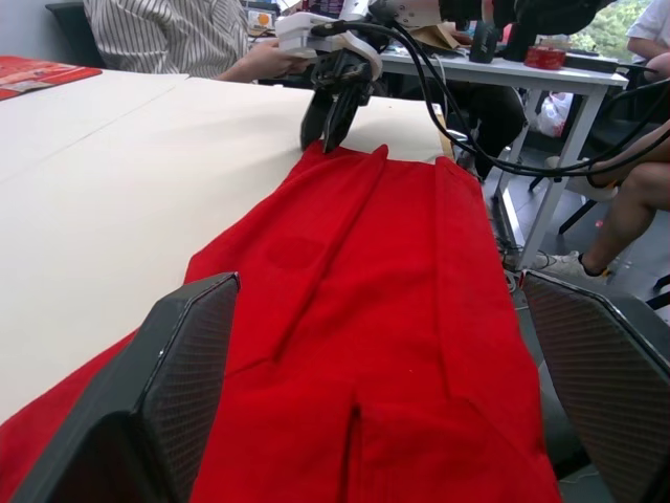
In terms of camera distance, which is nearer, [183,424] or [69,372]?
[183,424]

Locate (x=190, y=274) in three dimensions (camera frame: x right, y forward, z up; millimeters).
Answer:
(-91, 258, -15)

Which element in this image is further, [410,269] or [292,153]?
[292,153]

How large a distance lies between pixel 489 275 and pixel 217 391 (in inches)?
8.69

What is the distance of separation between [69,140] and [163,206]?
20.4cm

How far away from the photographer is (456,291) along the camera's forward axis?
9.34 inches

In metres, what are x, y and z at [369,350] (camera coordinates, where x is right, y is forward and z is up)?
(0.017, 0.213, -0.052)

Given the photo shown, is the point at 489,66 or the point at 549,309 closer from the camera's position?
the point at 549,309

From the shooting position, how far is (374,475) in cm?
14.8

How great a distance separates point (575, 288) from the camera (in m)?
0.082

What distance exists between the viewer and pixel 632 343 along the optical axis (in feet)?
0.215

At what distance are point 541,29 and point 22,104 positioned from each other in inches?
24.83

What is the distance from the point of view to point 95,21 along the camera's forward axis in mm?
846

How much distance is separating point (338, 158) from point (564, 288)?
0.336 m

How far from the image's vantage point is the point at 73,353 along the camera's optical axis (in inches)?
8.12

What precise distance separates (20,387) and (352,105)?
13.50 inches

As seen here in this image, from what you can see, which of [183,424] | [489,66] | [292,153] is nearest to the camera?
[183,424]

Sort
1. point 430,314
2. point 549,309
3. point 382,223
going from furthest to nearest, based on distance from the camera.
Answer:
point 382,223
point 430,314
point 549,309

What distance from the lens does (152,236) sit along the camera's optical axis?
11.76 inches

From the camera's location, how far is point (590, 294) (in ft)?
0.254

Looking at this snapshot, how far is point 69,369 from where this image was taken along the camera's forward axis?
198 mm

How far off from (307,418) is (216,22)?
99.2 cm

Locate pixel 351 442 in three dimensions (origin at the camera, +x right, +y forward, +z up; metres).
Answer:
(0.006, 0.158, -0.074)
